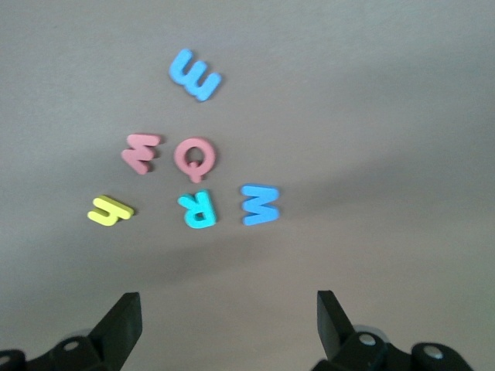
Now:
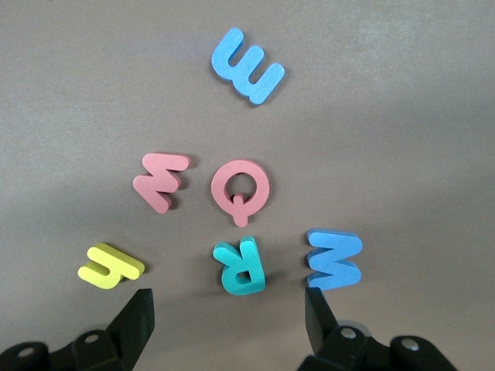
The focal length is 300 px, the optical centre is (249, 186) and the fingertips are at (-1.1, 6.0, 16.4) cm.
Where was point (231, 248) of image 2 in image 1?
[190, 197]
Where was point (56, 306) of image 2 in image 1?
[73, 239]
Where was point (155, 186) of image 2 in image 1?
[136, 157]
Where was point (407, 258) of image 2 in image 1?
[310, 203]
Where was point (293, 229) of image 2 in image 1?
[232, 183]
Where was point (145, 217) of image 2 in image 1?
[131, 177]
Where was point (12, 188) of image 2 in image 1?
[37, 159]
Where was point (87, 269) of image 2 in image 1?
[93, 213]
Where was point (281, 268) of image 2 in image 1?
[226, 210]
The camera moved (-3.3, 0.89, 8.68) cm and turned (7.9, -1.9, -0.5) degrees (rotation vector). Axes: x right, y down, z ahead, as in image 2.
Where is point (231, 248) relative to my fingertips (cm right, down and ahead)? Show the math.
Match in image 1: (190, 197)
Lens distortion: small
With the camera's turn undone = (190, 197) rotated by (-7.9, 1.9, 0.5) degrees = (199, 238)
Shift in x = 199 - 231 = -32 px
Pixels from centre = 199 - 249 = -50 px
Depth = (focal length · move right - pixels from centre · move ahead) / shift = (300 · (-3.3) - (-50) · 8.68) / (-32) = (-990 - (-434)) / (-32) = -556 / (-32) = 17.4 cm
Right of the camera = (x - centre x) · depth / focal length = (231 - 249) · 17.4 / 300 = -1.0 cm
Down from the camera = (y - centre y) · depth / focal length = (248 - 186) · 17.4 / 300 = 3.6 cm
From the fingertips = (right, down, depth) - fingertips = (-1.0, 3.6, 17.4) - (-1.1, 6.0, 16.4) = (0.1, -2.4, 1.0) cm
Between the fingers? no
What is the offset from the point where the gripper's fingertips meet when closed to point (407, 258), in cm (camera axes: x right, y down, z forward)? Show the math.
Match in image 1: (310, 203)
Lens distortion: small
With the camera's turn undone = (310, 203) rotated by (-7.9, 1.9, 0.5) degrees = (321, 246)
Shift in x = 321 - 407 = -86 px
Pixels from centre = 321 - 249 = 72 px
Depth = (focal length · move right - pixels from centre · move ahead) / shift = (300 · (-3.3) - 72 · 8.68) / (-86) = (-990 - 624.96) / (-86) = -1614.96 / (-86) = 18.8 cm
Right of the camera = (x - centre x) · depth / focal length = (407 - 249) · 18.8 / 300 = 9.9 cm
Down from the camera = (y - centre y) · depth / focal length = (258 - 186) · 18.8 / 300 = 4.5 cm
From the fingertips = (right, down, depth) - fingertips = (9.9, 4.5, 18.8) - (-1.1, 6.0, 16.4) = (11.0, -1.5, 2.4) cm
Between the fingers? no
